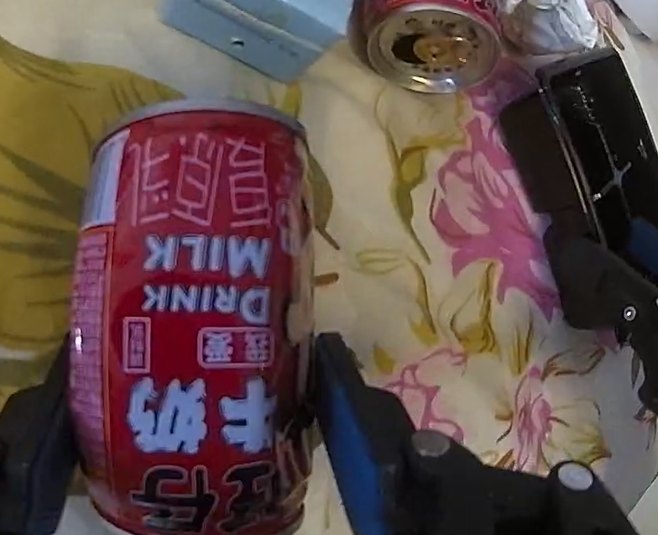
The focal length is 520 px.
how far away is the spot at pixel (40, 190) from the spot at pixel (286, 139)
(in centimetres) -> 7 cm
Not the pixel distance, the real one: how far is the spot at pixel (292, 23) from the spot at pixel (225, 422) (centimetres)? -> 10 cm
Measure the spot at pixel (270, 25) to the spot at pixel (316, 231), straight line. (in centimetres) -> 6 cm
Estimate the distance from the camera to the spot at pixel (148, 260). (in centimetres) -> 8 cm
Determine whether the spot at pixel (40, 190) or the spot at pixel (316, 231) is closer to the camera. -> the spot at pixel (40, 190)
